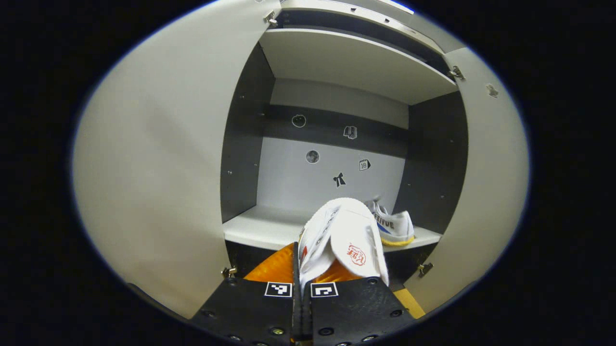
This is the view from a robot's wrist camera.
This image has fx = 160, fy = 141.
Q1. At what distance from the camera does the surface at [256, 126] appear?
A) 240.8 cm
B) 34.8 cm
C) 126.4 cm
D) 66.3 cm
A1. B)

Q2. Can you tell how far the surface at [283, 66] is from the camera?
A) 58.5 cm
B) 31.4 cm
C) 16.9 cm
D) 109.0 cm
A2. B)

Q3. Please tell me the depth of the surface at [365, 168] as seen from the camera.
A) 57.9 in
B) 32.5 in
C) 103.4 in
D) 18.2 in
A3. D)

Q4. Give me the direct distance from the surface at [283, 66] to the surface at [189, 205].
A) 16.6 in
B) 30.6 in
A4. A)

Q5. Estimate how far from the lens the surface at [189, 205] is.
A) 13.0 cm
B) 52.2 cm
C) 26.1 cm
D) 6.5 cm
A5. A)

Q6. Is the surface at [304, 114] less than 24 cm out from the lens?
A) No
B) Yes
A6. A)

